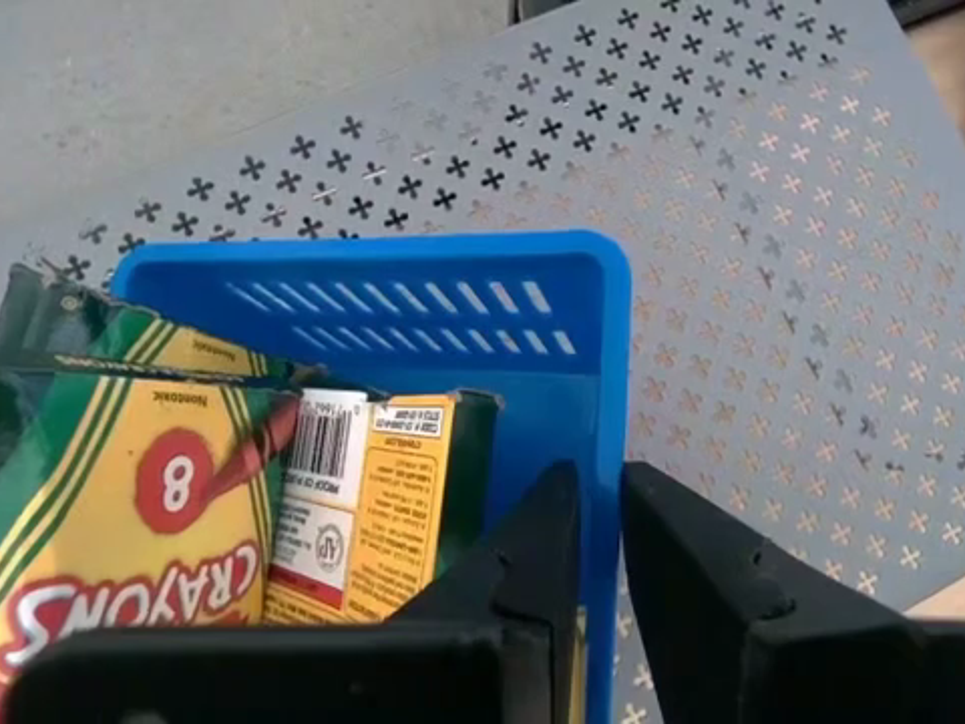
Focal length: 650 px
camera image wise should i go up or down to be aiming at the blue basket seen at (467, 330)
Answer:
Up
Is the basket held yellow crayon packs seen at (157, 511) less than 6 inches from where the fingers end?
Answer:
Yes
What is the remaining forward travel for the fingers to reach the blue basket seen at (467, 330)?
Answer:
Around 1.6 inches
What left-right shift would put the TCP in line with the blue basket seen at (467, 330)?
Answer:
Left: 1.0 inches
